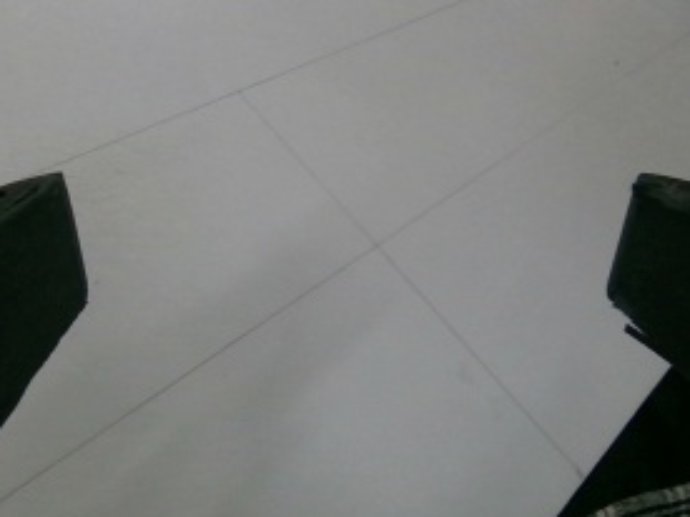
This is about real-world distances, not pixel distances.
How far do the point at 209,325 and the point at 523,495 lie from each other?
11.7 centimetres

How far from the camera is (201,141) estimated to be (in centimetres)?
21.7

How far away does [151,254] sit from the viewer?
187 mm

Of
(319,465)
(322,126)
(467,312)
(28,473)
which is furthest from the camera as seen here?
(322,126)

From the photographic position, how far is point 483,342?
20.8 cm

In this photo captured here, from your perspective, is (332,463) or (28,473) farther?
(332,463)

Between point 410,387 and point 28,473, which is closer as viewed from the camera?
point 28,473

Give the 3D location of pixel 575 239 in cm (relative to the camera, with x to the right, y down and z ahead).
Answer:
(10.2, -0.9, 24.8)

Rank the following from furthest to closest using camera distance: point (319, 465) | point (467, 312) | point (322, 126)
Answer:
point (322, 126), point (467, 312), point (319, 465)

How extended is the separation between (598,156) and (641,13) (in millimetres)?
153

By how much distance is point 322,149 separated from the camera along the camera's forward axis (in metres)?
0.23

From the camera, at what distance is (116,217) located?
19.0cm

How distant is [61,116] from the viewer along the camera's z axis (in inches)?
8.00

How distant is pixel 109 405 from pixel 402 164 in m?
0.15

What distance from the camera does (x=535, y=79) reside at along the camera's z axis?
0.979ft

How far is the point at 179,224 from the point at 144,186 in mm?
21

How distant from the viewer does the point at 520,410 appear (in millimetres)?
199

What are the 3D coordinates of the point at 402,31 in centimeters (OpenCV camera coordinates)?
(3.0, -12.1, 28.8)

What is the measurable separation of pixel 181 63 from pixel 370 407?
166mm

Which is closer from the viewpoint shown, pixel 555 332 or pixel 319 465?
pixel 319 465

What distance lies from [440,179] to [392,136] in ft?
0.10

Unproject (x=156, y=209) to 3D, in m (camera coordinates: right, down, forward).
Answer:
(-0.069, -0.018, 0.196)

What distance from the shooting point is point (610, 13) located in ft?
1.16
